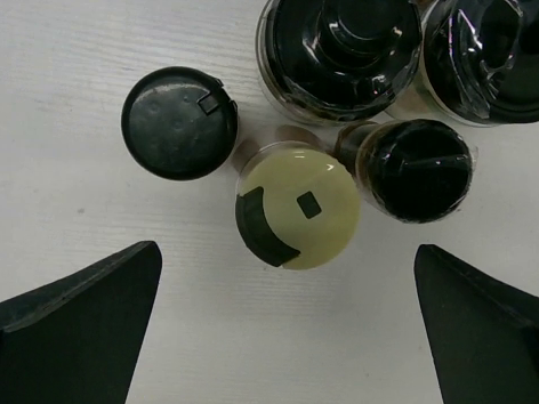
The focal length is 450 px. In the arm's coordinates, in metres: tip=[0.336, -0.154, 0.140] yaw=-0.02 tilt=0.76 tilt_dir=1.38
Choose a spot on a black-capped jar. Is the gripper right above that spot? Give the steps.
Black-capped jar: at (337, 42)
Spot straight below the gripper: (281, 240)
Offset right in the image ≈ 0.014 m
Offset up in the image ≈ 0.065 m
Image right, in the arm's axes = (cos(yaw), sin(yaw)) = (cos(-0.02), sin(-0.02)) = (1.000, -0.020)
Image up, in the arm's axes = (-sin(yaw), cos(yaw)) = (0.020, 1.000)
Move = offset right × image right + offset up × image up = 0.014 × (1.000, -0.020) + 0.065 × (0.020, 1.000) = (0.015, 0.065) m
New position = tip + move = (0.336, -0.154) + (0.015, 0.065) = (0.351, -0.089) m
Length of the move = √(0.015² + 0.065²) = 0.067 m
Lined up (within 0.02 m)? 0.067 ≥ 0.02, so no
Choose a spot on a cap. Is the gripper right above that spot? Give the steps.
Cap: at (179, 114)
Spot straight below the gripper: (281, 240)
Offset right in the image ≈ -0.035 m
Offset up in the image ≈ 0.046 m
Image right, in the arm's axes = (cos(yaw), sin(yaw)) = (cos(-0.02), sin(-0.02)) = (1.000, -0.020)
Image up, in the arm's axes = (-sin(yaw), cos(yaw)) = (0.020, 1.000)
Move = offset right × image right + offset up × image up = -0.035 × (1.000, -0.020) + 0.046 × (0.020, 1.000) = (-0.034, 0.047) m
New position = tip + move = (0.336, -0.154) + (-0.034, 0.047) = (0.302, -0.107) m
Length of the move = √((-0.034)² + 0.047²) = 0.058 m
Lined up (within 0.02 m)? 0.058 ≥ 0.02, so no
